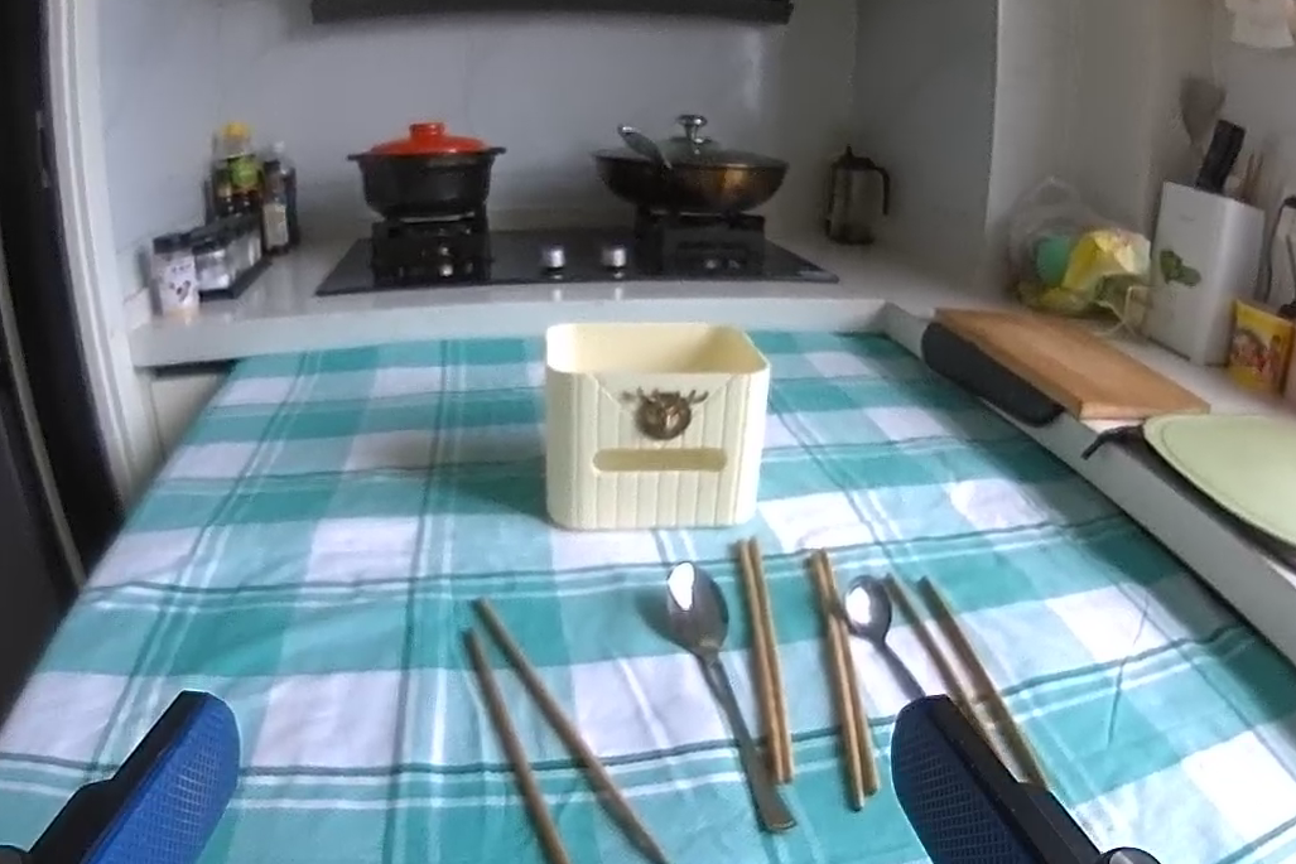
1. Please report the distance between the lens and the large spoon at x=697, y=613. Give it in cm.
roughly 46.9 cm
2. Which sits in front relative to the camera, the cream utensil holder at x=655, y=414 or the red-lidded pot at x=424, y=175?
the cream utensil holder
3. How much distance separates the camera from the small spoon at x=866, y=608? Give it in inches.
roughly 18.6 in
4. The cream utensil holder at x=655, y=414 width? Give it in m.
roughly 0.158 m
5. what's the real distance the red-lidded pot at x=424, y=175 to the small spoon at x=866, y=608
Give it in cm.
roughly 91.4 cm
